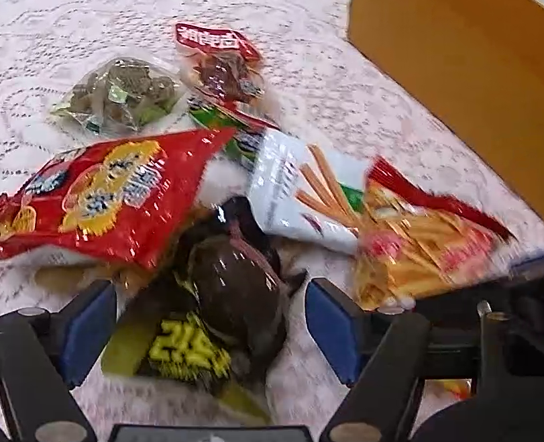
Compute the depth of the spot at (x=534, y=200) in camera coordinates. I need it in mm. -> 290 mm.
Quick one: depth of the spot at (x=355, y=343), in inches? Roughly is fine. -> 4 in.
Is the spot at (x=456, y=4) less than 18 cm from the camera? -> No.
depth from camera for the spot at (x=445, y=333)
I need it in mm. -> 101 mm.
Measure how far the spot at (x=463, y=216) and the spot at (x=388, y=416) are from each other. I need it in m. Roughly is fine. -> 0.17 m.
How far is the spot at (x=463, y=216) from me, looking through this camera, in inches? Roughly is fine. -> 9 in.
